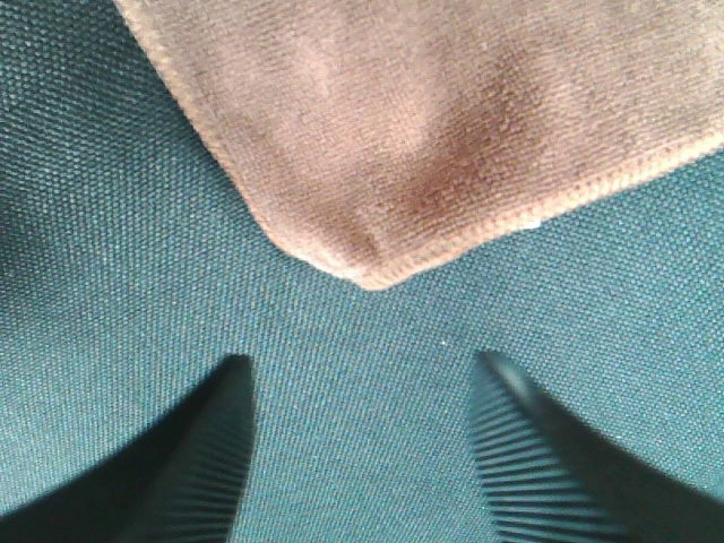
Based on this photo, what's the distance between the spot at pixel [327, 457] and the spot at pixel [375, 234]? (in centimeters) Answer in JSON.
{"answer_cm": 10.9}
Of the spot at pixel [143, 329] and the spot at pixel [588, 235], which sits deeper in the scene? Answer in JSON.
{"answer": "spot at pixel [143, 329]"}
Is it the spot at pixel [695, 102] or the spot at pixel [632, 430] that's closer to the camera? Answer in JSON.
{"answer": "spot at pixel [695, 102]"}
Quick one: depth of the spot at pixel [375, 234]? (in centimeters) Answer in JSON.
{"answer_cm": 14.7}
